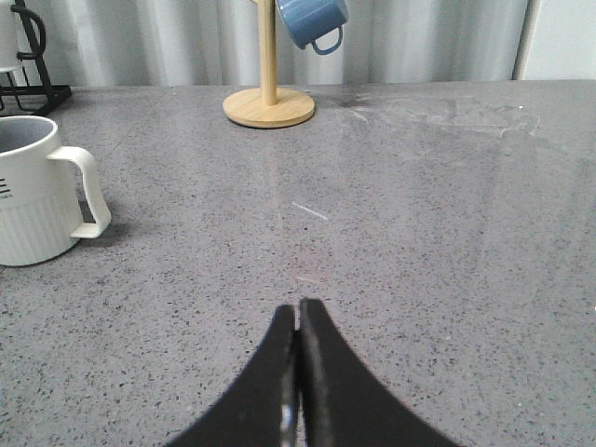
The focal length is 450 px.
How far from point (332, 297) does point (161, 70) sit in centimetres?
57.0

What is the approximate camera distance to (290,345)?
3.58 inches

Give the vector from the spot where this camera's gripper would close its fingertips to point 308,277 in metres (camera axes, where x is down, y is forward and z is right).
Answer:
(0.014, 0.216, 0.004)

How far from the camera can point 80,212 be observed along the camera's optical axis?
0.371 meters

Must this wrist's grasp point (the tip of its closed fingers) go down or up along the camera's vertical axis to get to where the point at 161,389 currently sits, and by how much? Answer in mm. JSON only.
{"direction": "down", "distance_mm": 66}

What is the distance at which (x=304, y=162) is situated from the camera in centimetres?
49.7

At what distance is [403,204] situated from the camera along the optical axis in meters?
0.417

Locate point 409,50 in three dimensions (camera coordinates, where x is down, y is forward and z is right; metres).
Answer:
(-0.257, 0.723, 0.169)

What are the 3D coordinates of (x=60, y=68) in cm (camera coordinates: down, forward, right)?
(-23.5, 74.3, -39.0)

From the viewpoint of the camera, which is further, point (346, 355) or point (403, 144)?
point (403, 144)

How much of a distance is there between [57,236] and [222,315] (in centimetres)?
15.2

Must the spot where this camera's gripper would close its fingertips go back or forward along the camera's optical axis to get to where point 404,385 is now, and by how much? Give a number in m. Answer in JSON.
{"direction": "forward", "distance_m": 0.137}

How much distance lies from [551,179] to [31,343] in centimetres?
46.0

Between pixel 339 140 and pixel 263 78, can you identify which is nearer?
pixel 339 140

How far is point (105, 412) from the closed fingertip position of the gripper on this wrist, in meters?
0.182

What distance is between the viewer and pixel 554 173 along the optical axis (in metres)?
0.460

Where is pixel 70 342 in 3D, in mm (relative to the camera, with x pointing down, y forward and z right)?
(80, 287, -145)

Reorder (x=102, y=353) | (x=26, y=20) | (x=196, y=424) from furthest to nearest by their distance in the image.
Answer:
(x=26, y=20)
(x=102, y=353)
(x=196, y=424)

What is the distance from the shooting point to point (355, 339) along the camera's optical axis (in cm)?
28.3

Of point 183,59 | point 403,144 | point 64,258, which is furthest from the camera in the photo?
point 183,59

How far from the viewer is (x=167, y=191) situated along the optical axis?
449 millimetres

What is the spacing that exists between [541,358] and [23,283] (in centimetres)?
35.1

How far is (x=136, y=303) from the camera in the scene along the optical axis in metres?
0.315

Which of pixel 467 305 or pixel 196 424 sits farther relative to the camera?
pixel 467 305

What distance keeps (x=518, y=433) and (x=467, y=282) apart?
0.373 ft

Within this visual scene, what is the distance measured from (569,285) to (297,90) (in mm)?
500

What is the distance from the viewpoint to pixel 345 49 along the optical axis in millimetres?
723
